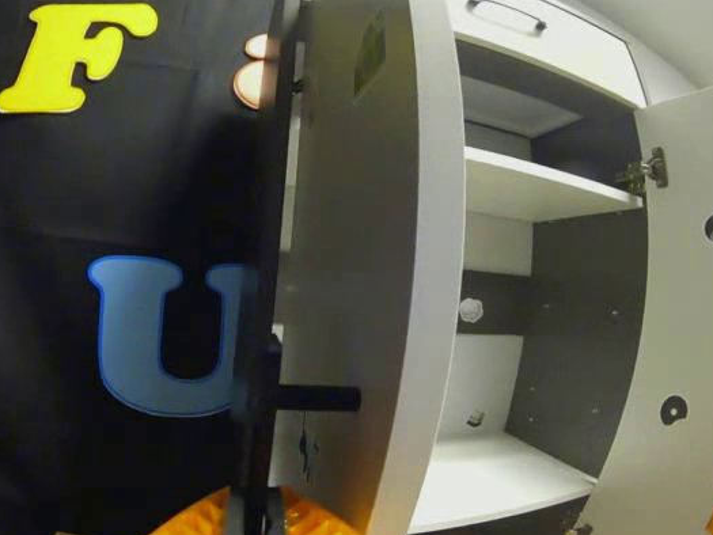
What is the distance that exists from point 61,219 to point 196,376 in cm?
37.6

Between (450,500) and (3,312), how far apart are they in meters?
0.758

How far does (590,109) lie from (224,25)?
65.0 centimetres

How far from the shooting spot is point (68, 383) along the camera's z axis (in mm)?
581

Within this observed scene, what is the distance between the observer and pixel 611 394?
1.705ft

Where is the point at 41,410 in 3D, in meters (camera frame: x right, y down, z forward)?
(-0.527, 0.283, 0.561)

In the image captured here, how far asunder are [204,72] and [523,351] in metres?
0.805

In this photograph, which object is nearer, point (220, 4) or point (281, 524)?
point (281, 524)

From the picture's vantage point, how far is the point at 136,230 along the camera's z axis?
625 millimetres

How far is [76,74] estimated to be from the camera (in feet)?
1.910

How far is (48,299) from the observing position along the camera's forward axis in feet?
1.876

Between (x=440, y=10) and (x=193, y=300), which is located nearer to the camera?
(x=440, y=10)

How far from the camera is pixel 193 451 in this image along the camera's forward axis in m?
0.650

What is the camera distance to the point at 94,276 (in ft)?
1.972

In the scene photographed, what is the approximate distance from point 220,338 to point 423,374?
61.0 centimetres

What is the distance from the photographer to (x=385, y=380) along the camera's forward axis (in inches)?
4.72

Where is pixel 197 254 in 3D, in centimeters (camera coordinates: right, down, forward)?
(-25.1, -2.5, 65.6)

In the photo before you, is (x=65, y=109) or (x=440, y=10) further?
(x=65, y=109)

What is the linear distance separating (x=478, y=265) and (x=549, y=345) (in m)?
0.199

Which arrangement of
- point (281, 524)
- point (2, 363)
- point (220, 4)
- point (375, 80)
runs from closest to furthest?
1. point (281, 524)
2. point (375, 80)
3. point (2, 363)
4. point (220, 4)

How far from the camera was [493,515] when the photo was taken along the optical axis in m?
0.445

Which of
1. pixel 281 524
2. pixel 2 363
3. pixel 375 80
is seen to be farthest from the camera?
pixel 2 363

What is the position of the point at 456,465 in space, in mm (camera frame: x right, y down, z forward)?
(171, 335, 594)
